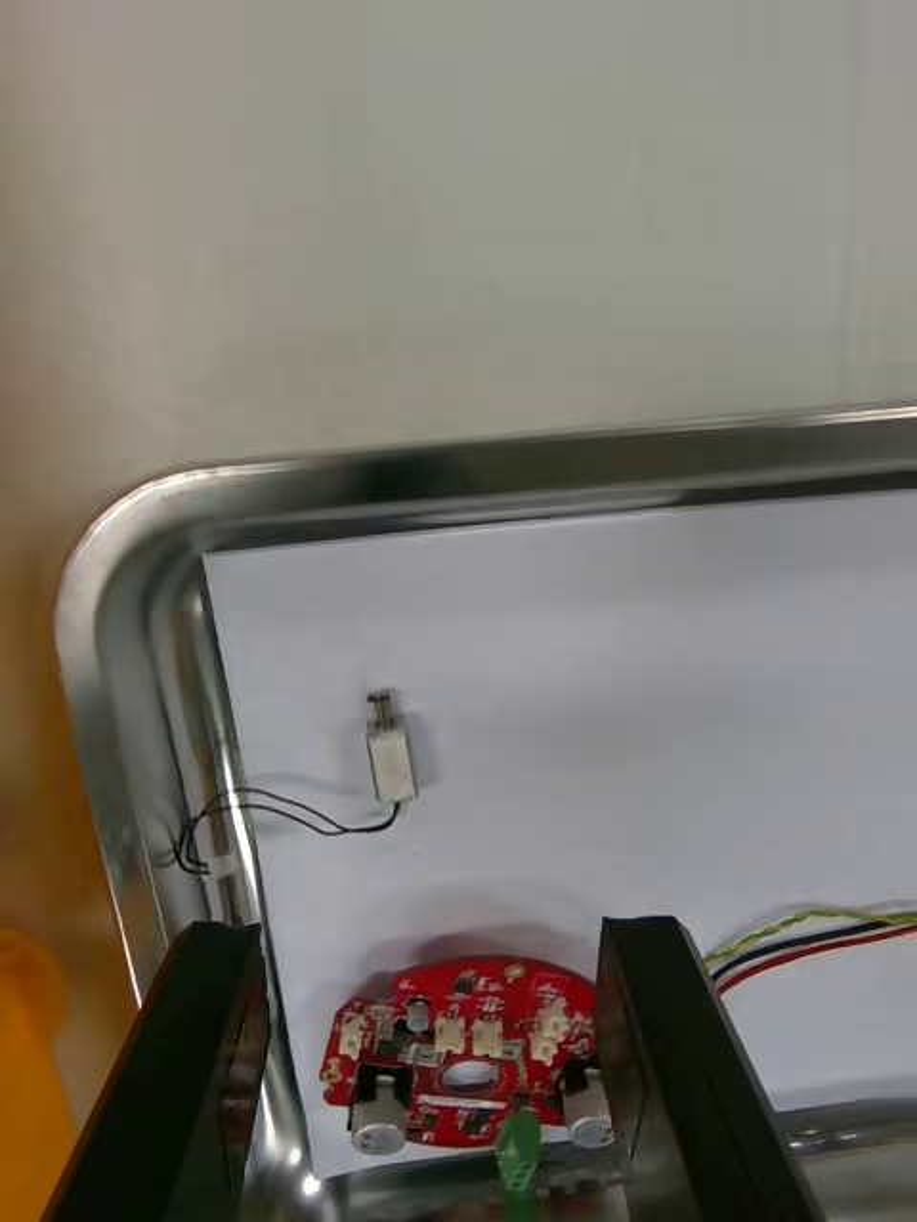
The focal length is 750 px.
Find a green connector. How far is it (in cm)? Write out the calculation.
Position in the image: (520, 1142)
Opposite edges: (518, 1112), (518, 1192)
Span in pixels = 1192 − 1112 = 80 px
Real span ≈ 2.3 cm
Distance = focal length × real span ÷ span in pixels = 750 × 2.3 ÷ 80 = 21.6 cm
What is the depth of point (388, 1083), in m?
0.220
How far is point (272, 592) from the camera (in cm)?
18.9
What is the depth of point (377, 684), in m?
0.198
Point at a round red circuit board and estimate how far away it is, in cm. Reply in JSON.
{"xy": [488, 1041], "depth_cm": 21.6}
